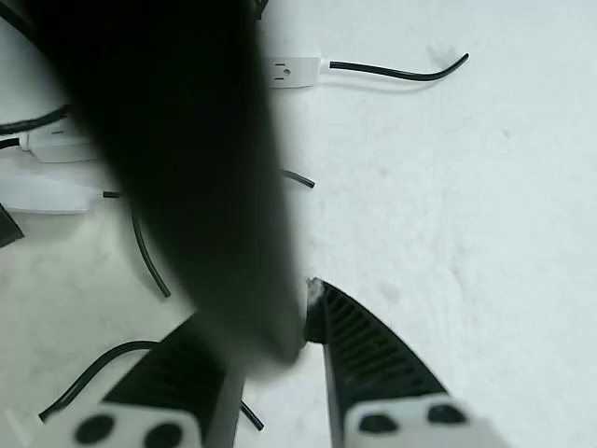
farther one between pixel [370, 326] and pixel [36, 52] = pixel [36, 52]
Euclidean pixel [548, 218]–pixel [36, 52] (cm) = 37
closer to camera (pixel [47, 244] vs pixel [487, 192]) = pixel [47, 244]
